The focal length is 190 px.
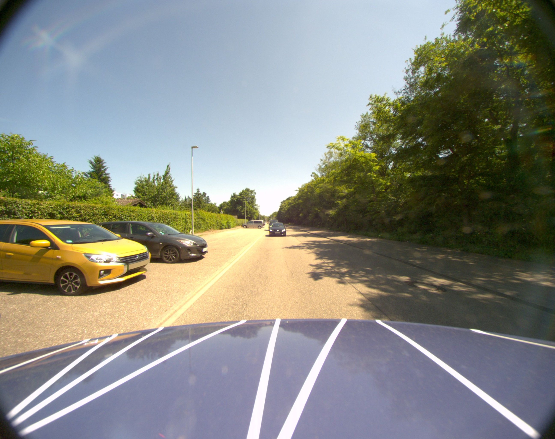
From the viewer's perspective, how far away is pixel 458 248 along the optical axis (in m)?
10.2

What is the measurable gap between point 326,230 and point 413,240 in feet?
71.0

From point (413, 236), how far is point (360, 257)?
8726 mm

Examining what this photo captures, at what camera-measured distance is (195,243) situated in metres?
7.48

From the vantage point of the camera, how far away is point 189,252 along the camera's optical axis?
6.95 metres

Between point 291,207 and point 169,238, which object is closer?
point 169,238

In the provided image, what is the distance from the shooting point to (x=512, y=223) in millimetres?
8483

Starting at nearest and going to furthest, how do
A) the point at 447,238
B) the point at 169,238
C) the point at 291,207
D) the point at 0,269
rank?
the point at 0,269
the point at 169,238
the point at 447,238
the point at 291,207

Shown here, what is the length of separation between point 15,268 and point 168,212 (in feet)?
46.5

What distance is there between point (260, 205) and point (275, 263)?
235 ft

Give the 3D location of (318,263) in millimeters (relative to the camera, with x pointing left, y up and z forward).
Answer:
(-1693, -1758, 8287)

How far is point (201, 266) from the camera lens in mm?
7325

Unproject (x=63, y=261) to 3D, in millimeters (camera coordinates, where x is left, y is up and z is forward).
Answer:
(4308, -797, 3901)

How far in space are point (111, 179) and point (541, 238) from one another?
5553 cm

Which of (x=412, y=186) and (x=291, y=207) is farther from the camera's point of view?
(x=291, y=207)

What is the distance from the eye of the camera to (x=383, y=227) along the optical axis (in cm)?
1876

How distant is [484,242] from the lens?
385 inches

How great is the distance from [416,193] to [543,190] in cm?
477

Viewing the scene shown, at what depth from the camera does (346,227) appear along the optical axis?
28.3m

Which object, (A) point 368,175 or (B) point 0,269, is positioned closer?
(B) point 0,269

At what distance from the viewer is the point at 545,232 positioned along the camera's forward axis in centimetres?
723

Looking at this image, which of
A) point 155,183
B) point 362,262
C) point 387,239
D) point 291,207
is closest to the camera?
point 362,262

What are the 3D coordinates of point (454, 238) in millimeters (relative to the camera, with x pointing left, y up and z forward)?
(-10917, -1025, 12098)
